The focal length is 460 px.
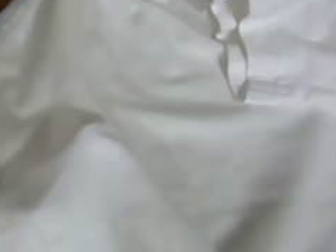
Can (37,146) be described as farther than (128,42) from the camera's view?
No

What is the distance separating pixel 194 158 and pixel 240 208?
1.26 inches

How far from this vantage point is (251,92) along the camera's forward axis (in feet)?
0.834

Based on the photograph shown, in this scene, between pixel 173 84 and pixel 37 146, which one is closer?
pixel 37 146

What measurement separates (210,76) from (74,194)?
0.096 m

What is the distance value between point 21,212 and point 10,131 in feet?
0.128

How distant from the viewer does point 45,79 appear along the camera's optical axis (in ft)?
0.721

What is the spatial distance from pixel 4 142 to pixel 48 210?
0.123 ft

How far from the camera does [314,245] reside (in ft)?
0.765

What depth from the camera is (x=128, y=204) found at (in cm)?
21.0

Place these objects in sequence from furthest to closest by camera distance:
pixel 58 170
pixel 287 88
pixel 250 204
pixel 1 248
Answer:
pixel 287 88
pixel 250 204
pixel 58 170
pixel 1 248

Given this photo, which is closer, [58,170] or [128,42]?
[58,170]

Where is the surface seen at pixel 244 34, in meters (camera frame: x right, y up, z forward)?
(0.037, 0.046, 0.251)

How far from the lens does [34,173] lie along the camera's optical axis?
20.1 centimetres

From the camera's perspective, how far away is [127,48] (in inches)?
9.47

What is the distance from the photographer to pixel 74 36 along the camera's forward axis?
0.234 m

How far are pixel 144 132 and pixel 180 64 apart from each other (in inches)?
1.75

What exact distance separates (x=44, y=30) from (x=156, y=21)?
0.197ft

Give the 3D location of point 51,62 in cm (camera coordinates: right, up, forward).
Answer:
(-5.8, 3.1, 22.4)

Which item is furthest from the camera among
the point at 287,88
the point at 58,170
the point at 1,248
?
the point at 287,88

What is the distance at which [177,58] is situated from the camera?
0.814ft

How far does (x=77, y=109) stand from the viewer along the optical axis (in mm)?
219

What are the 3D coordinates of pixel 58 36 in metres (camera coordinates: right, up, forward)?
(-0.056, 0.046, 0.231)
